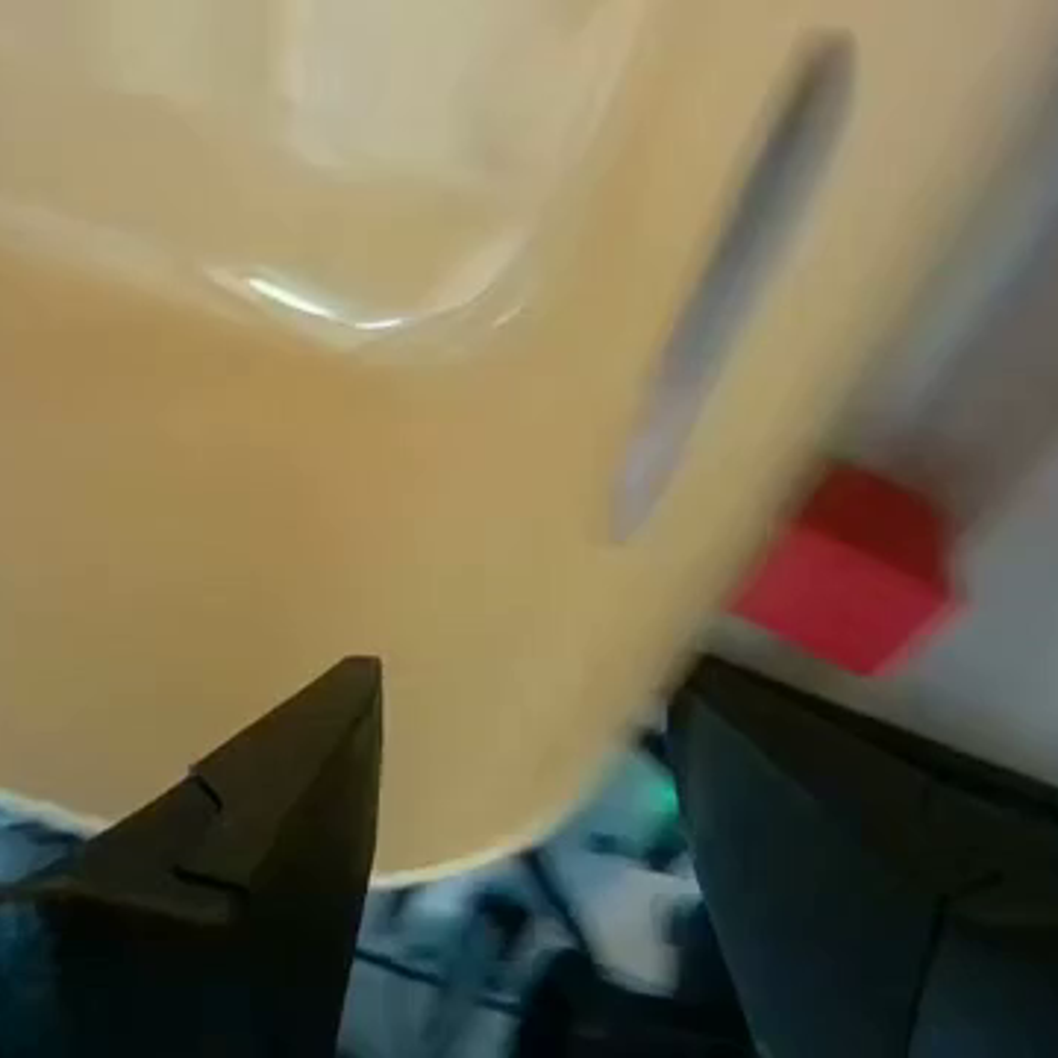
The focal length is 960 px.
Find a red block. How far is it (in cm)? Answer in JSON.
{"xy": [844, 565], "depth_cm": 19.2}
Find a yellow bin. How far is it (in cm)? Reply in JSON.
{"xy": [86, 383], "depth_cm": 18.5}
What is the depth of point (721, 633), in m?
0.25
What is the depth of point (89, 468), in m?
0.17
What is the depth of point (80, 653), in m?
0.15
